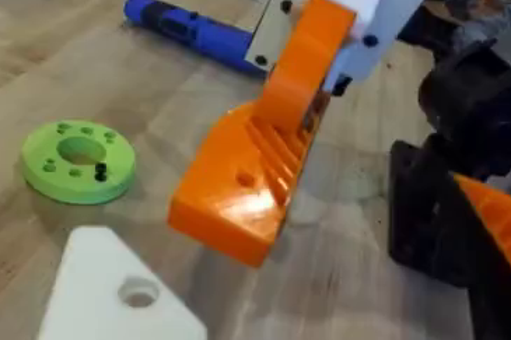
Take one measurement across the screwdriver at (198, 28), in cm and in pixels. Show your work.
Real span: about 4.3 cm
Opposite edges: (191, 49), (203, 16)
Apparent span = sqrt((203 - 191)^2 + (49 - 16)^2) = 35 px
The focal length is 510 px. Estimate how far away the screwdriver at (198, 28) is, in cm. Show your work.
Depth = focal length * real span / apparent span = 510 * 4.3 / 35 = 62.7 cm
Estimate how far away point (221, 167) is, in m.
0.188
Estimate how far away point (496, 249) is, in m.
0.138
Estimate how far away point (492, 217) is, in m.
0.147
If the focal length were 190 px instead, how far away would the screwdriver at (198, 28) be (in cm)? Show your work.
Depth = focal length * real span / apparent span = 190 * 4.3 / 35 = 23.3 cm
